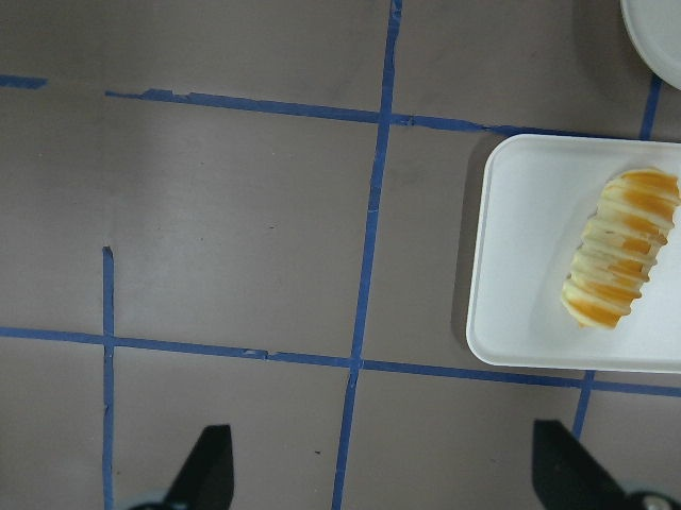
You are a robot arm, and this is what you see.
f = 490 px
(1) Moving left or right — which one takes the gripper away from the plate near [545, 181]?
Solution: left
(2) Would the bread need to be nudged right or left to be horizontally centred in the image?
Solution: left
